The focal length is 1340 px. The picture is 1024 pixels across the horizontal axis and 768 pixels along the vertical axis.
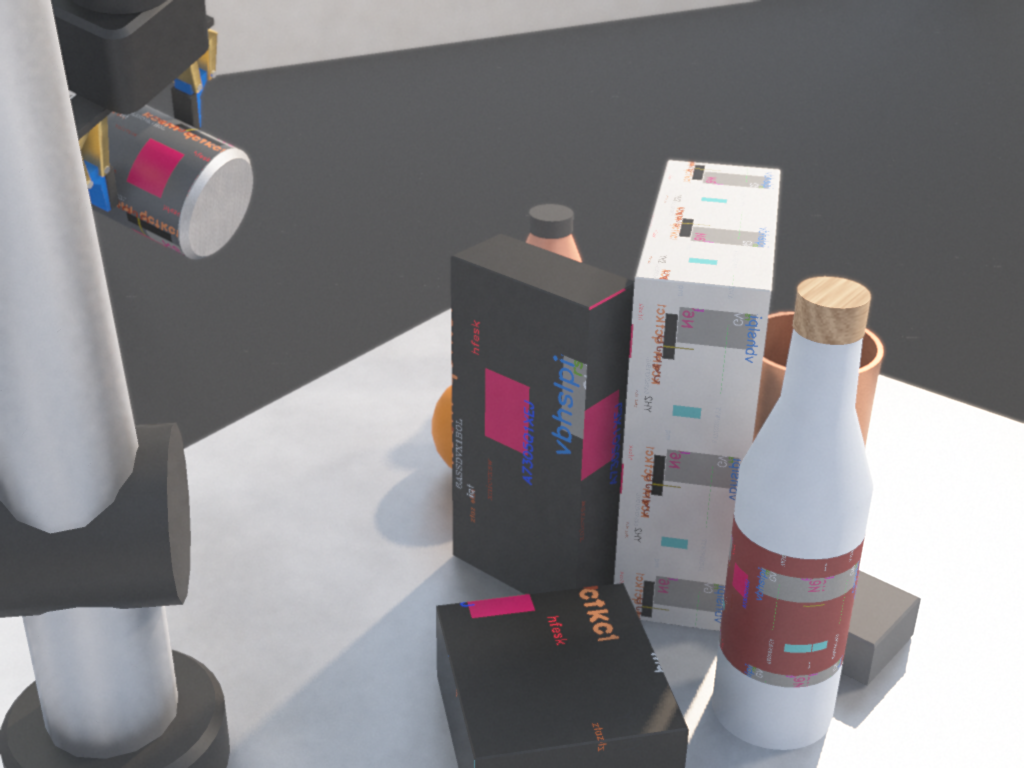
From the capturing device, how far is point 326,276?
256.9cm

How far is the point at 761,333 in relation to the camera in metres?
0.632

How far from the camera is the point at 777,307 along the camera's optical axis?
2.485 meters

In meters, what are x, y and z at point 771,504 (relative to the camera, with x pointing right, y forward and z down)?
(0.113, 0.586, 0.053)

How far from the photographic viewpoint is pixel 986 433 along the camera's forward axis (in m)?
0.905

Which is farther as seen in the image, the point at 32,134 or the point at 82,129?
the point at 82,129

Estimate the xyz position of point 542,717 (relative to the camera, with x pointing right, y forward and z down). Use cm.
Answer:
(1.4, 59.9, 14.9)

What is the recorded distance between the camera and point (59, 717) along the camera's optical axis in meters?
0.583

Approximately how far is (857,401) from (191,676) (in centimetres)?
42.7

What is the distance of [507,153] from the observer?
10.394 feet

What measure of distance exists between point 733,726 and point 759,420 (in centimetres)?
23.8

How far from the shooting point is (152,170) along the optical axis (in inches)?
31.51

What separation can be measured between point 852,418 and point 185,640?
36.6 centimetres

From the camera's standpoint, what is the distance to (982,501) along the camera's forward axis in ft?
2.739

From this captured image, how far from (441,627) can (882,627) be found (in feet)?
0.743

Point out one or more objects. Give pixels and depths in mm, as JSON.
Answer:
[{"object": "box", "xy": [693, 385], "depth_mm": 653}, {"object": "can", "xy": [176, 182], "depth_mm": 797}]

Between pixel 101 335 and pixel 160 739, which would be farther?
pixel 160 739
